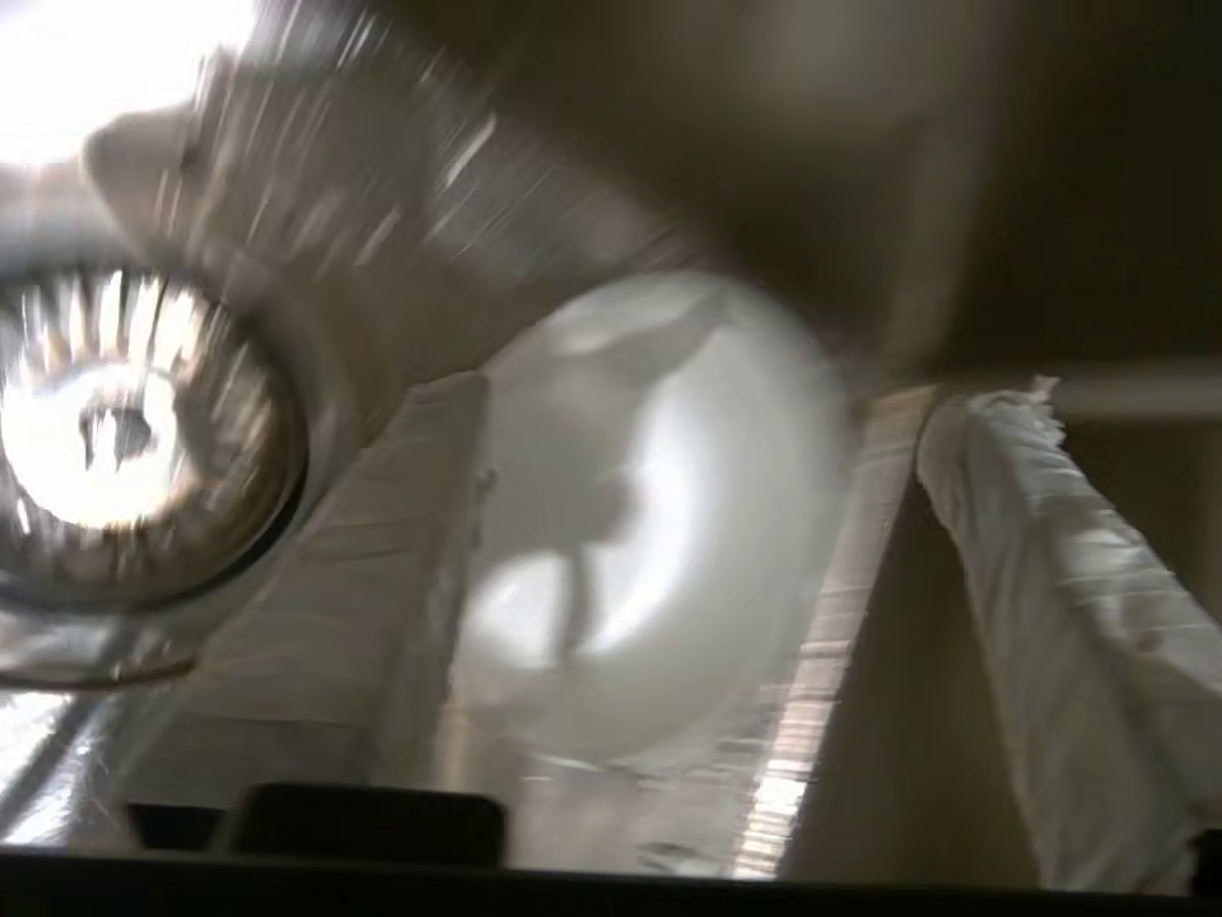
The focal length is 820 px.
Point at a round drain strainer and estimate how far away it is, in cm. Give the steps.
Pixel: (92, 424)
Edges: (92, 271), (92, 600)
Span in the image = 600 - 271 = 329 px
Physical span ≈ 8.0 cm
Distance from the camera = focal length * physical span / span in the image = 820 * 8.0 / 329 = 19.9 cm
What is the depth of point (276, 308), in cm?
21.7
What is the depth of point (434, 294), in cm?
23.8
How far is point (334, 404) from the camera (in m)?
0.225
